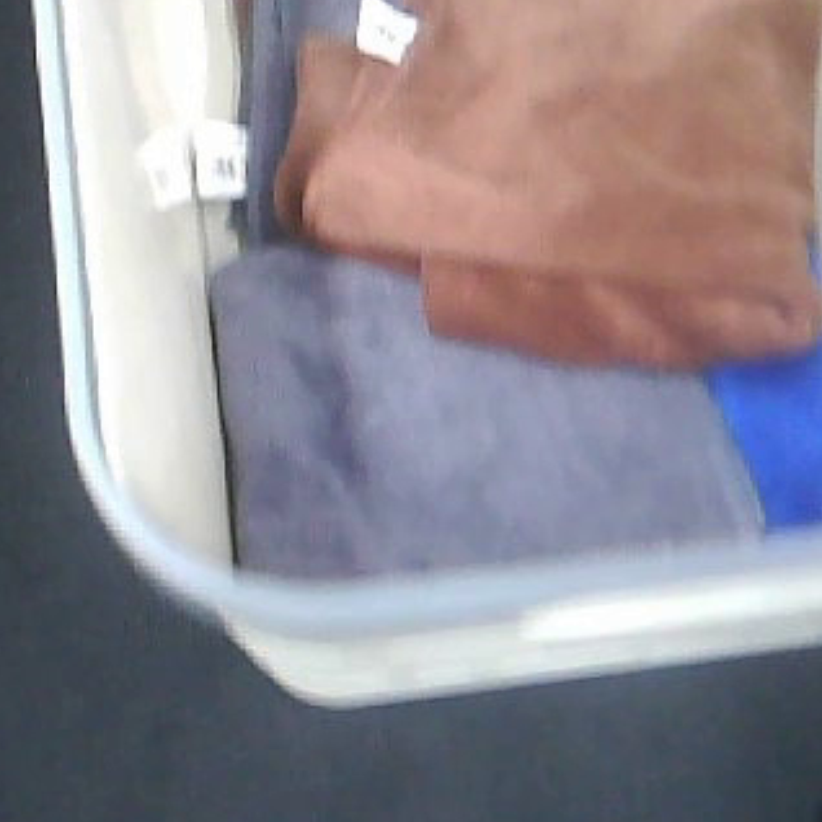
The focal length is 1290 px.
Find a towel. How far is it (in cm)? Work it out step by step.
Location: (394, 448)
Edge pixels: (226, 420), (697, 375)
Apparent size = √((697 - 226)² + (420 - 375)²) = 473 px
Real size ≈ 15.2 cm
Distance = focal length · real size / apparent size = 1290 · 15.2 / 473 = 41.5 cm
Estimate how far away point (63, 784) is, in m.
0.44
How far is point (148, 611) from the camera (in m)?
0.45
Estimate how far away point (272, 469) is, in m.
0.42
